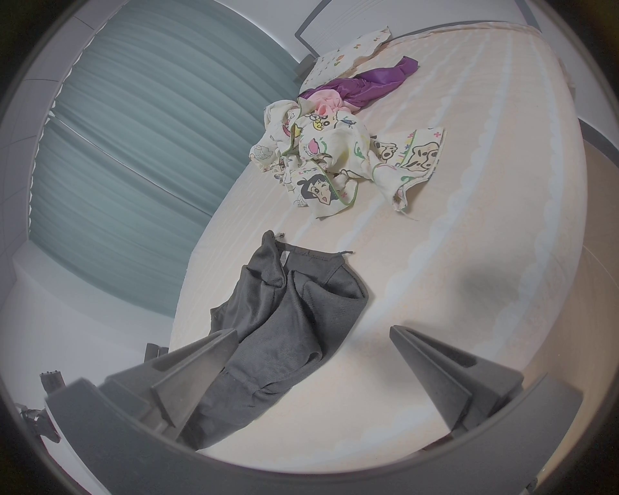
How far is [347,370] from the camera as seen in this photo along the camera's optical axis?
0.364 feet

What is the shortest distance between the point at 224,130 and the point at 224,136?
0.058 metres

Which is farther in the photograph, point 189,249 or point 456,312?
point 189,249

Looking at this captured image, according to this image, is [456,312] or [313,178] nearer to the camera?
[456,312]

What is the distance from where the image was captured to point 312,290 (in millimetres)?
146

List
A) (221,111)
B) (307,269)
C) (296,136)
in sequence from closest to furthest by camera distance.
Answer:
(307,269)
(296,136)
(221,111)

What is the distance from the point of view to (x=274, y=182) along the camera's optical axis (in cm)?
43.6

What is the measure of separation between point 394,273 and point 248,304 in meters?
0.175

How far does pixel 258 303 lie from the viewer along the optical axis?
7.80 inches

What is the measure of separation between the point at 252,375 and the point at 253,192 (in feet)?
1.771

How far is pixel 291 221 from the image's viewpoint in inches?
10.68

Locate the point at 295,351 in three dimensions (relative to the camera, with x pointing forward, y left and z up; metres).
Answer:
(0.132, 0.012, -0.090)

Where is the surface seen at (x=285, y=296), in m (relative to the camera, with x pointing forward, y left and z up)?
(0.183, 0.026, -0.054)

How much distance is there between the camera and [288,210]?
300 mm

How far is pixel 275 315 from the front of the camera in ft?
0.579

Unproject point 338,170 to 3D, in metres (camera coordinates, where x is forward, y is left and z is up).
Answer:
(0.205, -0.039, 0.101)

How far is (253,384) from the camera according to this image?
14.6cm

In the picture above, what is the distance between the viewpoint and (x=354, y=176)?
18.9 centimetres

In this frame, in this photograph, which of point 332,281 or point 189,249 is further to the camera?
point 189,249

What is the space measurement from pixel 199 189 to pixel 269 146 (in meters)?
1.435

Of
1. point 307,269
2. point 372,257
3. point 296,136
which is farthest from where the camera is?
point 296,136

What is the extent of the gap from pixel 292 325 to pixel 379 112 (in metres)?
0.363

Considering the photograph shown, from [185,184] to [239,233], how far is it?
1338 millimetres
